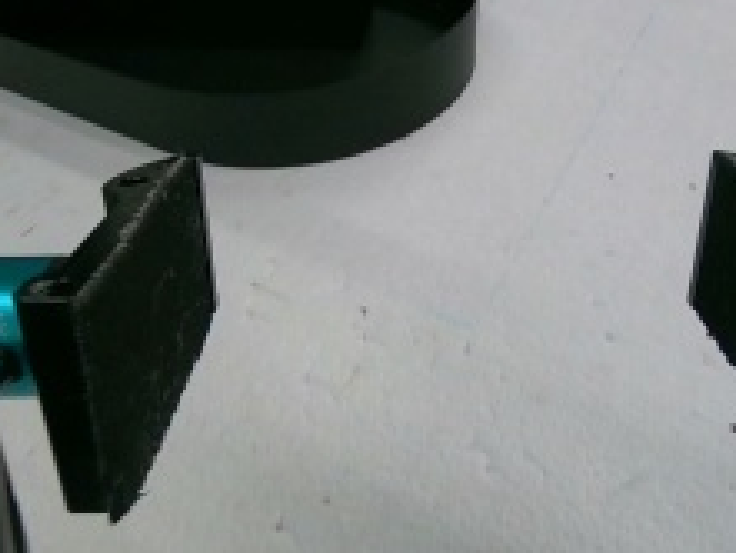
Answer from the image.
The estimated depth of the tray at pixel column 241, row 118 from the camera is 23.7 centimeters.
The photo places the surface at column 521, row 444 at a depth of 16.7 centimeters.
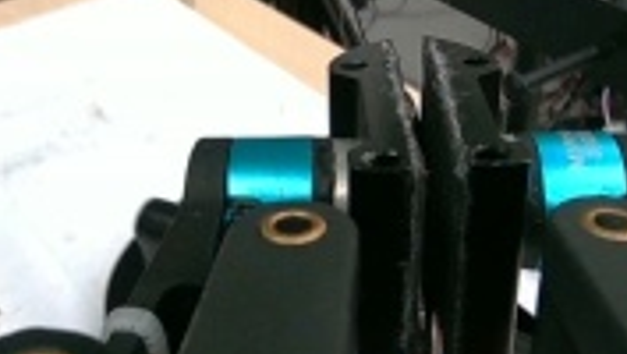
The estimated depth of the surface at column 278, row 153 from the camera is 9.5 centimeters.
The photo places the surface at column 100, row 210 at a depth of 44.6 centimeters.
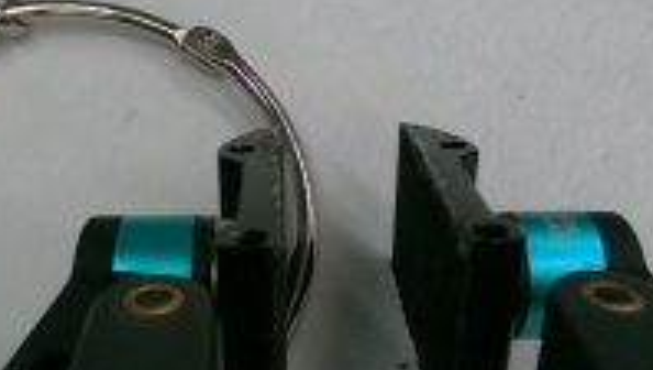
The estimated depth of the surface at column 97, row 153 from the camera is 12.0 centimeters.
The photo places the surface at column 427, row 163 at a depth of 9.2 centimeters.
